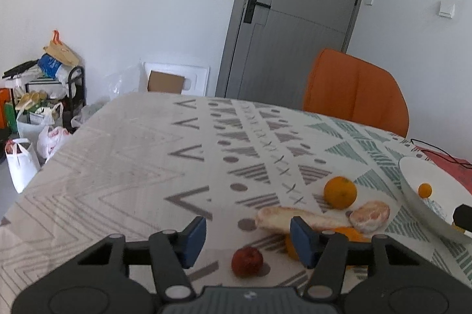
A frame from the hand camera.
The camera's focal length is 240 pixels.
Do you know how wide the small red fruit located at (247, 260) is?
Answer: ~0.9 inches.
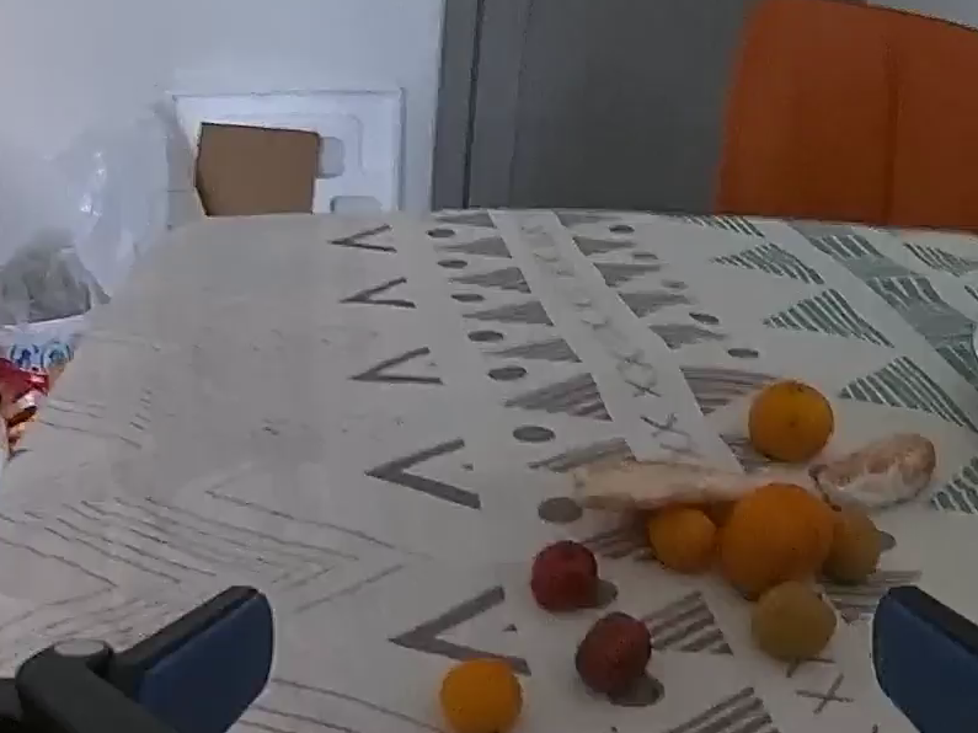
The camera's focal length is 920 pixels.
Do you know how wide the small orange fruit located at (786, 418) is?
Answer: ~1.5 inches.
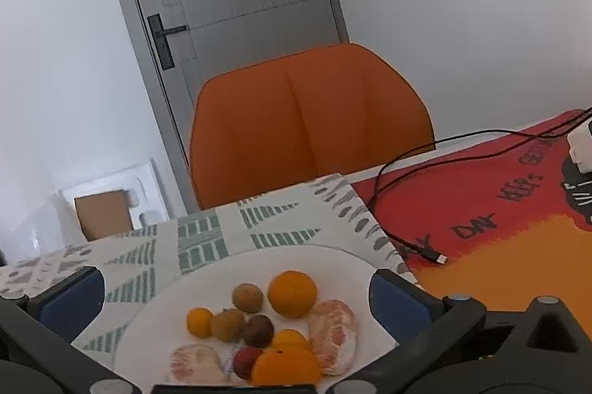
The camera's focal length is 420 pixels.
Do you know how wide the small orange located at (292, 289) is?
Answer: ~1.5 inches.
